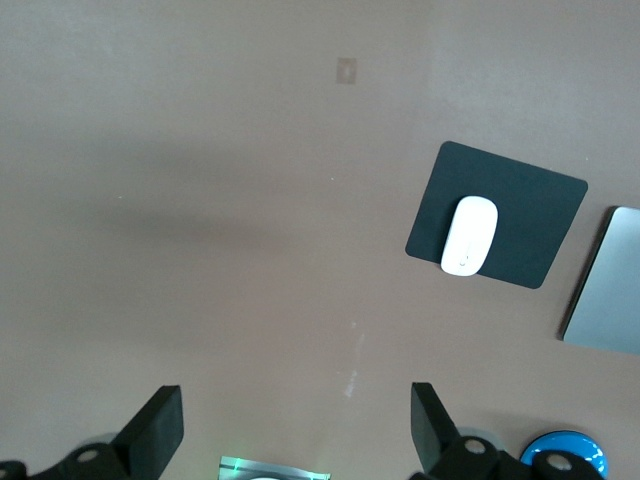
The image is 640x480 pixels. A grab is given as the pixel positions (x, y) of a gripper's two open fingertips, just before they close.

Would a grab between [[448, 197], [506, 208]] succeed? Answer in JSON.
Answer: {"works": false, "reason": "off_balance"}

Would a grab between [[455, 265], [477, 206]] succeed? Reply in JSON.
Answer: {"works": false, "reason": "too_narrow"}

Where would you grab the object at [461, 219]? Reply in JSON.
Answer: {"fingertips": [[439, 229], [494, 240]]}

